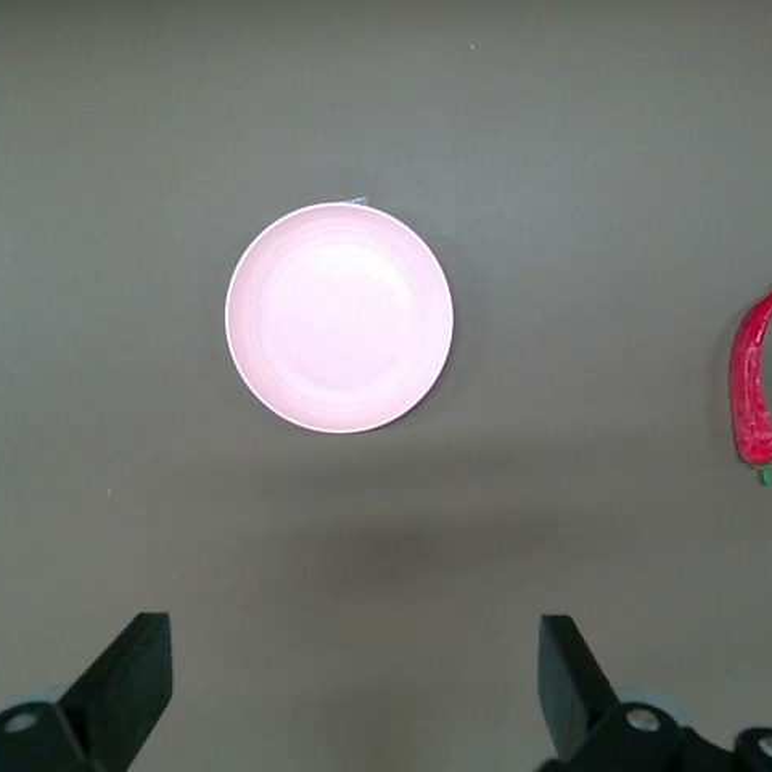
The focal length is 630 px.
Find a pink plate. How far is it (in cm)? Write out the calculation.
Position in the image: (338, 298)
Endpoints: (258, 236), (420, 398)
Size in the image = √((420 − 258)² + (398 − 236)²) = 229 px
Real size ≈ 19.9 cm
Distance = focal length × real size / size in the image = 630 × 19.9 / 229 = 54.7 cm
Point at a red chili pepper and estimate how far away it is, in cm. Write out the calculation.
Position in the image: (756, 438)
Endpoints: (751, 464), (762, 300)
Size in the image = √((762 − 751)² + (464 − 300)²) = 164 px
Real size ≈ 14.3 cm
Distance = focal length × real size / size in the image = 630 × 14.3 / 164 = 54.9 cm
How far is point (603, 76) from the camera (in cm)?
52.8
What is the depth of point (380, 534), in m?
0.584
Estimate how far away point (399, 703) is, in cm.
60.0
